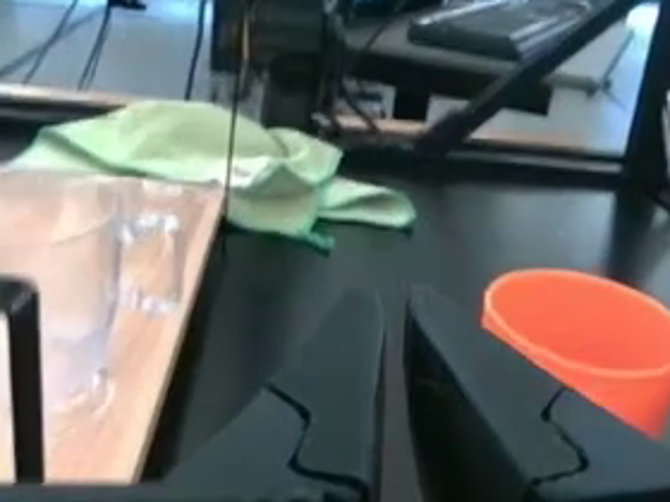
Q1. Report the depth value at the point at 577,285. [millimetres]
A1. approximately 367 millimetres

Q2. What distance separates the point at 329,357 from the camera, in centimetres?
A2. approximately 8.2 centimetres

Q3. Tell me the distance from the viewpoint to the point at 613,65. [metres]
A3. approximately 0.797 metres

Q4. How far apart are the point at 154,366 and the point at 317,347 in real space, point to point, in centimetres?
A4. approximately 28.3 centimetres

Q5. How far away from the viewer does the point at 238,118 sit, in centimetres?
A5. approximately 69.8 centimetres

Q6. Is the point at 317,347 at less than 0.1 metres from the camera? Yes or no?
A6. yes

